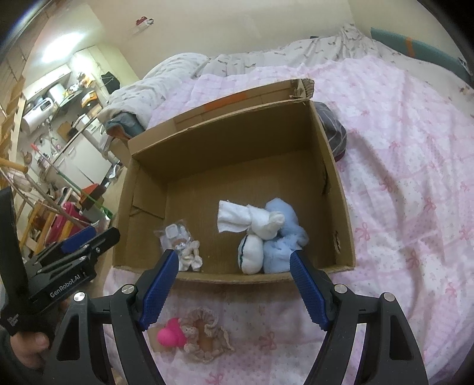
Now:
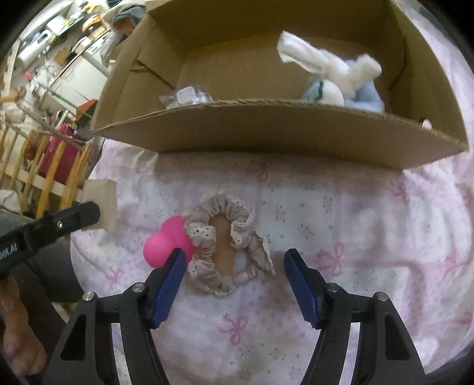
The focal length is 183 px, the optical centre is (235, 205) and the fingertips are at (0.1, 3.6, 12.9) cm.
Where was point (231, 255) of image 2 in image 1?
[208, 340]
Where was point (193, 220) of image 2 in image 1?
[184, 324]
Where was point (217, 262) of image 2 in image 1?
[200, 345]
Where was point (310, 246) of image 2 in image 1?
[253, 334]
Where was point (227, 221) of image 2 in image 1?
[203, 323]
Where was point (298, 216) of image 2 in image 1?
[245, 317]
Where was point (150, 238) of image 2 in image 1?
[160, 330]
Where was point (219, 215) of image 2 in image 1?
[199, 320]
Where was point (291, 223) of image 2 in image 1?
[241, 322]
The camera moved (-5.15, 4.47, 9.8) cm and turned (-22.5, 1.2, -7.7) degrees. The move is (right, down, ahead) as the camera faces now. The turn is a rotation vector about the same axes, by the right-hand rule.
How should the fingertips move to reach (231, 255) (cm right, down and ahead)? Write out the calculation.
In image 1: (208, 340)
Lens distortion: too large to triangulate
Depth by eye ≈ 12.8 cm
Right of the camera = (x − centre x) × depth ÷ focal length = (231 − 235) × 12.8 ÷ 183 = -0.3 cm
Down from the camera = (y − centre y) × depth ÷ focal length = (255 − 205) × 12.8 ÷ 183 = 3.5 cm
Offset = (right, down, depth) − fingertips = (-0.3, 3.5, 12.8) − (0.1, 3.6, 12.9) = (-0.4, -0.1, -0.1) cm
Between the fingers? yes
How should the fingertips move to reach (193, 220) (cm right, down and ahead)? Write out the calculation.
In image 1: (184, 324)
Lens distortion: too large to triangulate
Depth by eye ≈ 11.5 cm
Right of the camera = (x − centre x) × depth ÷ focal length = (193 − 235) × 11.5 ÷ 183 = -2.6 cm
Down from the camera = (y − centre y) × depth ÷ focal length = (220 − 205) × 11.5 ÷ 183 = 0.9 cm
Offset = (right, down, depth) − fingertips = (-2.6, 0.9, 11.5) − (0.1, 3.6, 12.9) = (-2.7, -2.7, -1.4) cm
Between the fingers? no
